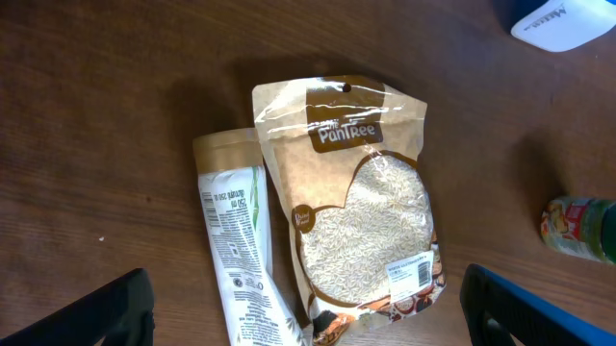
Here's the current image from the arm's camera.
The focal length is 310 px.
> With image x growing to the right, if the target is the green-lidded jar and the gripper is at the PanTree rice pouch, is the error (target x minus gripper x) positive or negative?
positive
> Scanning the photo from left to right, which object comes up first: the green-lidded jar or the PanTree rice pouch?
the PanTree rice pouch
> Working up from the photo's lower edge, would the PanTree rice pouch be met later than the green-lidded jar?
yes
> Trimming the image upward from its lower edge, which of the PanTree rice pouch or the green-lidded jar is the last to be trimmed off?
the PanTree rice pouch
